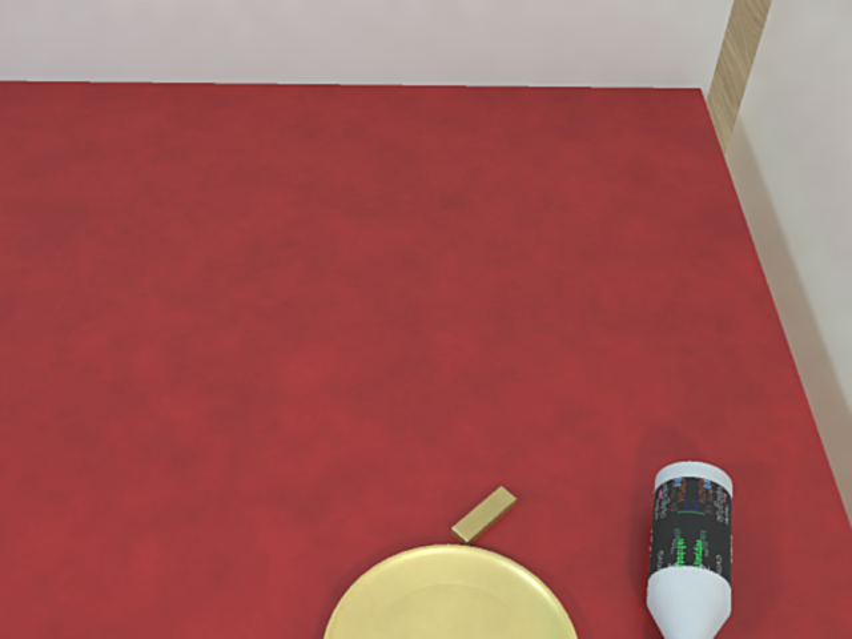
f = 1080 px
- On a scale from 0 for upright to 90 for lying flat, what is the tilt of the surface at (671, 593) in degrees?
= 44
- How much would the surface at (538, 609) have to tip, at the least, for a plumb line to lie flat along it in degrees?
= 70
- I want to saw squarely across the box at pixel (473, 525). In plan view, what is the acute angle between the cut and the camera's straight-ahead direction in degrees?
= 45
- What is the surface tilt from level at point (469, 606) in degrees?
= 0
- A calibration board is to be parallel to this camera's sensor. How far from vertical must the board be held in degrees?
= 47
